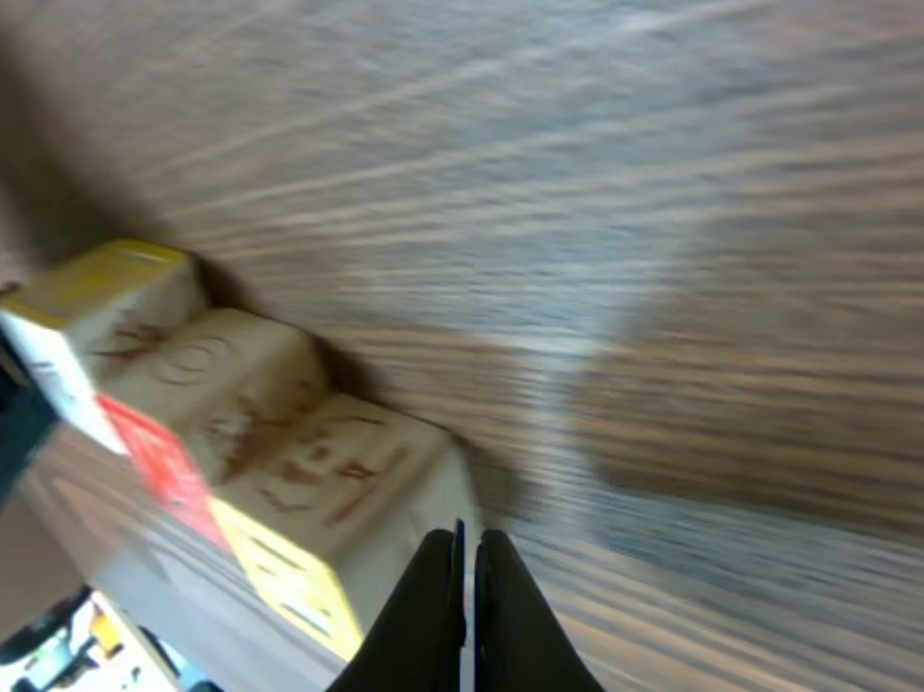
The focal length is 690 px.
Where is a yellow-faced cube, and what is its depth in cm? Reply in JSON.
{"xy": [102, 309], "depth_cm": 12.3}
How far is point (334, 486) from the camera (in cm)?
10.5
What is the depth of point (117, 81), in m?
0.117
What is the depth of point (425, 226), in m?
0.090
